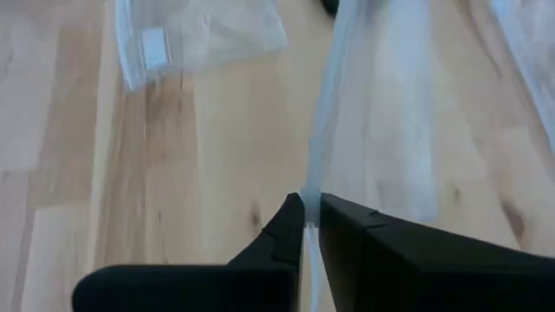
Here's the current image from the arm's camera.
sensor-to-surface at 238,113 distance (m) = 0.241
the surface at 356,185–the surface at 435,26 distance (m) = 0.177
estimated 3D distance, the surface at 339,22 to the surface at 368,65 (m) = 0.055
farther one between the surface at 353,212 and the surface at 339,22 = surface at 339,22
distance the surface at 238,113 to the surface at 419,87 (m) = 0.158
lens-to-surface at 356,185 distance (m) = 0.216
